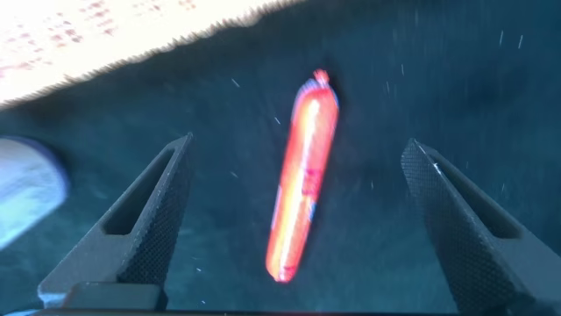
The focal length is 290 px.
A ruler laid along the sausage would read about 17 centimeters.
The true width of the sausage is 3 centimeters.
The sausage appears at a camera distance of 20 centimeters.
